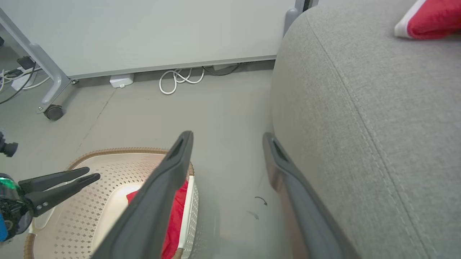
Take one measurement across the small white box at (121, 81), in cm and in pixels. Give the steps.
True size ~ 10.0 cm
Endpoints: (110, 82), (133, 80)
Apparent size = sqrt((133 - 110)**2 + (82 - 80)**2) = 23 px
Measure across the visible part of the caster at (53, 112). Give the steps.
True size ~ 6.7 cm
Endpoints: (48, 118), (60, 106)
Apparent size = sqrt((60 - 48)**2 + (118 - 106)**2) = 17 px
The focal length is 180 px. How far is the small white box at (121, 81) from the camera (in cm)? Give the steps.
Distance from the camera = focal length * true size / apparent size = 180 * 10.0 / 23 = 78.3 cm
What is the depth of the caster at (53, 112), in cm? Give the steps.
Distance from the camera = focal length * true size / apparent size = 180 * 6.7 / 17 = 70.9 cm
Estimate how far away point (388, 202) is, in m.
0.12
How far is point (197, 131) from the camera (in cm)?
59.3
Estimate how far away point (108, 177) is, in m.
0.44
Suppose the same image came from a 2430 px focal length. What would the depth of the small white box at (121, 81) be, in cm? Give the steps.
Distance from the camera = focal length * true size / apparent size = 2430 * 10.0 / 23 = 1056.5 cm
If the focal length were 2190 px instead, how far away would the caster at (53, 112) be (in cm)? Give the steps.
Distance from the camera = focal length * true size / apparent size = 2190 * 6.7 / 17 = 863.1 cm
